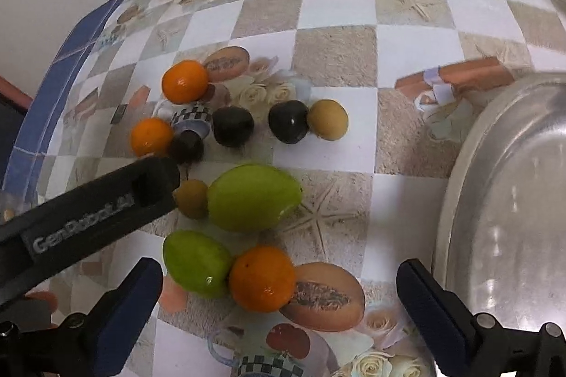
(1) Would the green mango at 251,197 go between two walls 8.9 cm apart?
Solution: Yes.
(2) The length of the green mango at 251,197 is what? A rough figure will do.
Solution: 5 cm.
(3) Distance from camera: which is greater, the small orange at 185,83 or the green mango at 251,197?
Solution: The small orange.
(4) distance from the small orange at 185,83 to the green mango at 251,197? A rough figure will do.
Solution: 12 cm.
